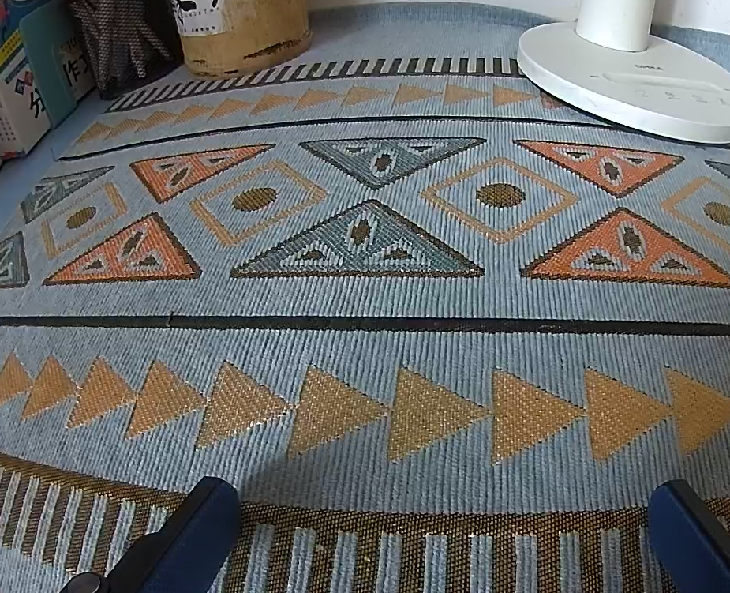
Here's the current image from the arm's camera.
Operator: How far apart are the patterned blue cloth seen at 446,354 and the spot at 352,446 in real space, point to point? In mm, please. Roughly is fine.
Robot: Just about 38mm.
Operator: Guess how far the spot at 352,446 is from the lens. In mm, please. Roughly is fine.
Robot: Its depth is about 121mm.
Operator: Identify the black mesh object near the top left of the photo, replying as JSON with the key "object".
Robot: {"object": "mesh pen holder"}
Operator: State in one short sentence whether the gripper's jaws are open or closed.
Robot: The gripper's jaws are open.
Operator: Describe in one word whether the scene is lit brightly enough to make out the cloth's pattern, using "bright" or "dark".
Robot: Bright
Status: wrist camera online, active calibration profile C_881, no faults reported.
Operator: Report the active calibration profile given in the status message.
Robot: Profile C_881
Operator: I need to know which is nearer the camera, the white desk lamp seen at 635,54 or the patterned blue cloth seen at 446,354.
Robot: The closer one is the patterned blue cloth.
